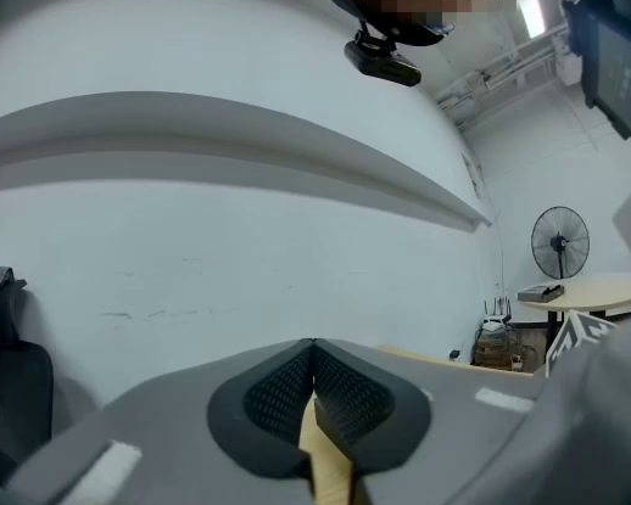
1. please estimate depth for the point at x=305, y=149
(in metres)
0.588
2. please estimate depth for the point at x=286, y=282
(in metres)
0.532
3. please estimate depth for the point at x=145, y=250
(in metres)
0.354
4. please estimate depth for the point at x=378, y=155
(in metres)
0.645
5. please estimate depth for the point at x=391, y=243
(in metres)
0.821
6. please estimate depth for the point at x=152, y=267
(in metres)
0.359
